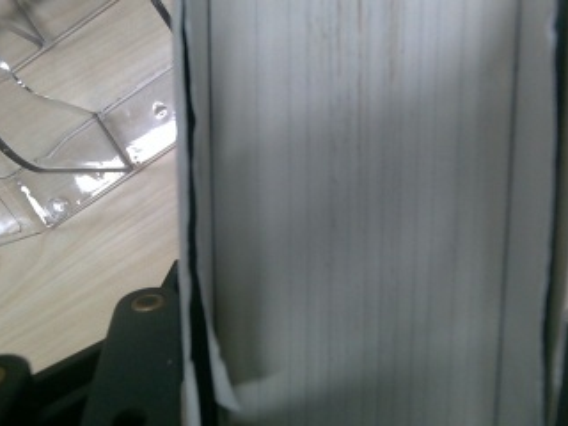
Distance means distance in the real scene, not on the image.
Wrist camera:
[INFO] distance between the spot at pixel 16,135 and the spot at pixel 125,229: 9.6cm
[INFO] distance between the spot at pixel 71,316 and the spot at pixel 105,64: 17.8cm
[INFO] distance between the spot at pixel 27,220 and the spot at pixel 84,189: 4.6cm
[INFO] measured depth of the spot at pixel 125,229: 26.8cm
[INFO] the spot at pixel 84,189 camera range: 26.2cm
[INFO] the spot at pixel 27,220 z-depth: 26.2cm
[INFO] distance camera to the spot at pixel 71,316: 27.2cm
